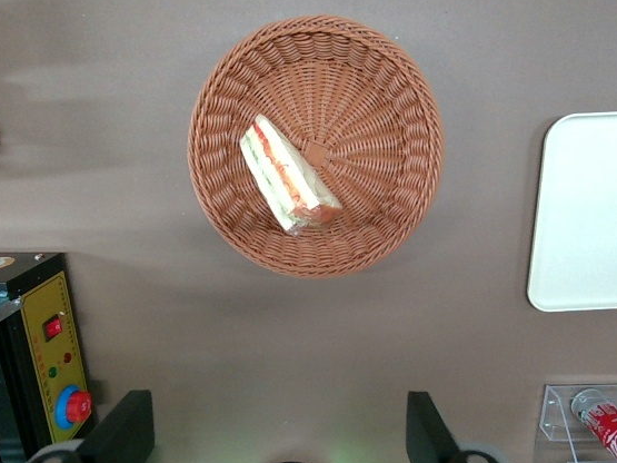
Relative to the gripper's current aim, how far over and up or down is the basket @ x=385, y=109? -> Shift it 9.8 cm right and 17.1 cm up.
